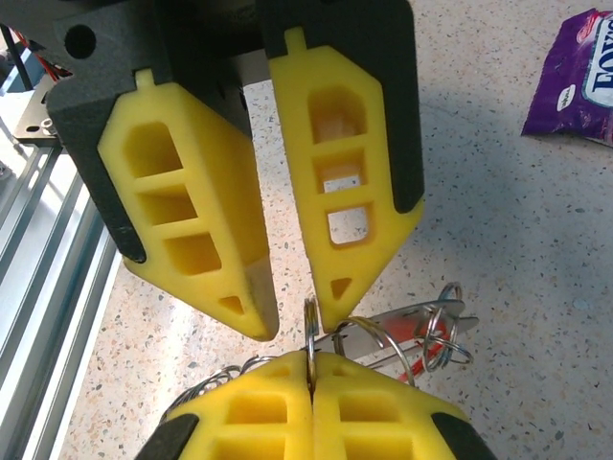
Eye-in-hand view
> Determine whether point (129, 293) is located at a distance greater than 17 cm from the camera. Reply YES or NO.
YES
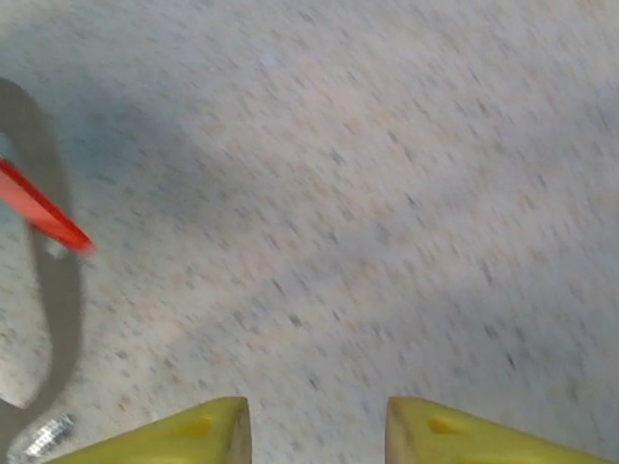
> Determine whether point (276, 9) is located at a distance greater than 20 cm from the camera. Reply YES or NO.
YES
